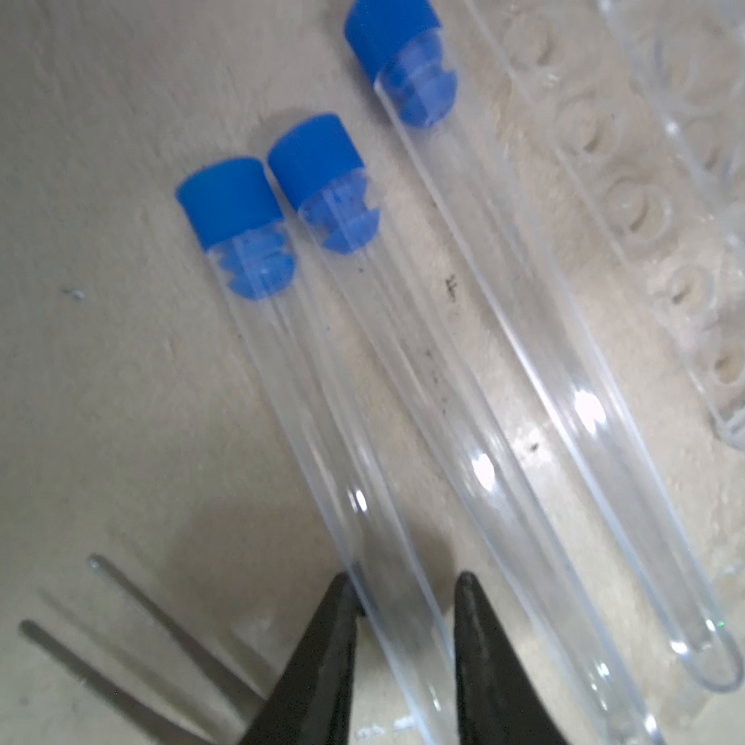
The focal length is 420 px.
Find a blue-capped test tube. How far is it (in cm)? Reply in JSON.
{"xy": [391, 29], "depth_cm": 7.3}
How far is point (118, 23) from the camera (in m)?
0.078
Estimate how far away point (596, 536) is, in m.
0.103
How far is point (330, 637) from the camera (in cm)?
7.3
